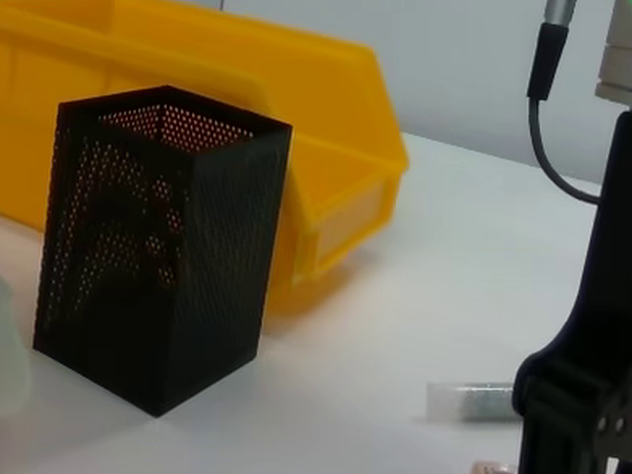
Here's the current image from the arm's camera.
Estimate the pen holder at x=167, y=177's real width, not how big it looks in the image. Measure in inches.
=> 3.7 inches
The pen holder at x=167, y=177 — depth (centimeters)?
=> 36.7 centimeters
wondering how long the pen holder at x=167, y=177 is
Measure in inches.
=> 5.4 inches
